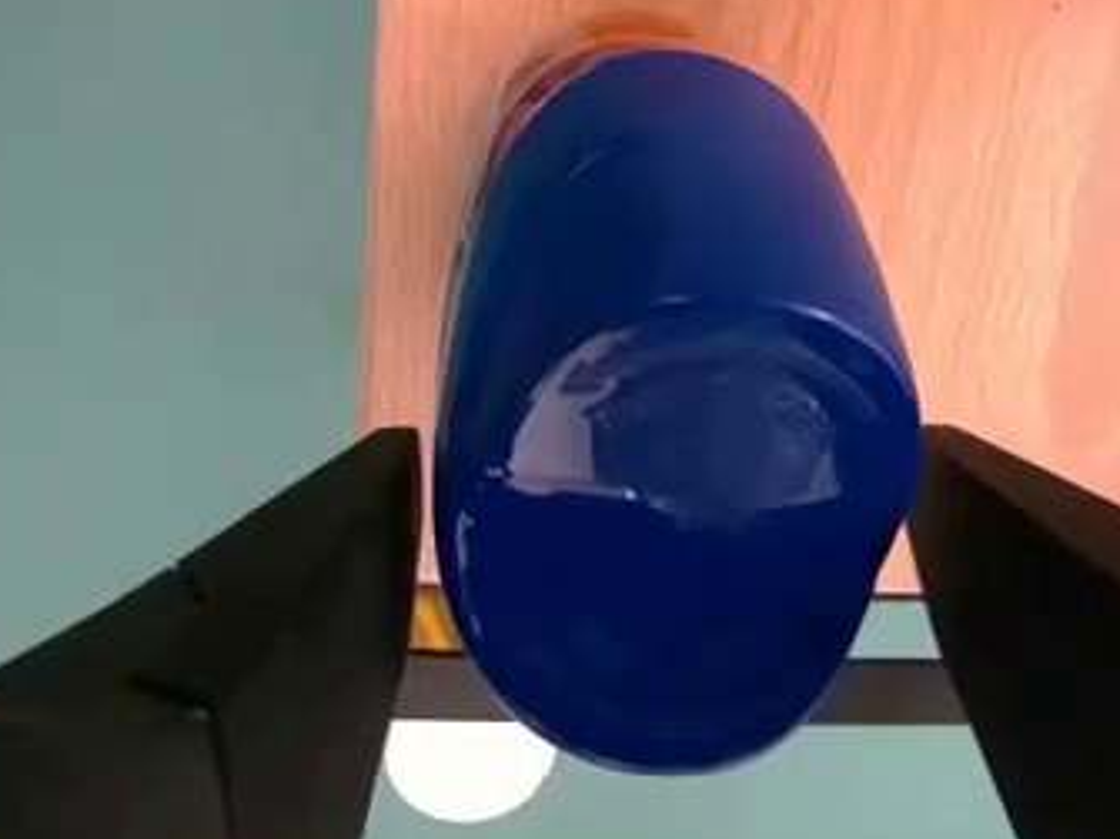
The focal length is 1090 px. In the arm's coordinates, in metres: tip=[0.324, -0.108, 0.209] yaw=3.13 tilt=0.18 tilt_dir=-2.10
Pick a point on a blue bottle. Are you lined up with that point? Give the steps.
Blue bottle: at (680, 419)
Going straight down, the gripper lands at: (694, 492)
Error right in the picture ≈ -0.004 m
Error up in the picture ≈ 0.013 m
Picture right, in the arm's axes = (cos(yaw), sin(yaw)) = (cos(3.13), sin(3.13)) = (-1.000, 0.012)
Picture up, in the arm's axes = (-sin(yaw), cos(yaw)) = (-0.012, -1.000)
Move = error right · picture right + error up · picture up = -0.004 · (-1.000, 0.012) + 0.013 · (-0.012, -1.000) = (0.004, -0.013) m
Target = tip + move = (0.324, -0.108) + (0.004, -0.013) = (0.328, -0.121) m
Distance to move = √(0.004² + (-0.013)²) = 0.014 m
Lined up (within 0.02 m)? 0.014 < 0.02, so yes
